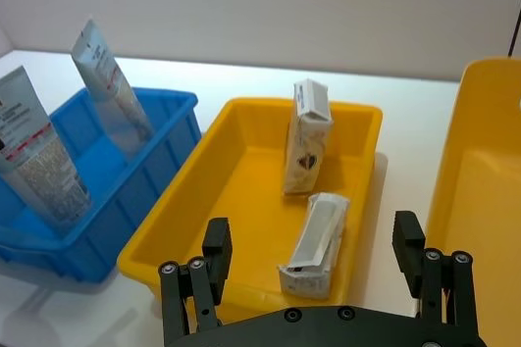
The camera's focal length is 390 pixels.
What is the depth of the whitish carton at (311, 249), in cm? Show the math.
Actual size: about 7.4 cm
Endpoints: (300, 296), (325, 192)
Apparent size = sqrt((325 - 300)^2 + (296 - 192)^2) = 107 px
Depth = focal length * actual size / apparent size = 390 * 7.4 / 107 = 27.0 cm
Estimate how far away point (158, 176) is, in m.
0.43
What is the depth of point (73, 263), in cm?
33.9
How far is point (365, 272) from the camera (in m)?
0.35
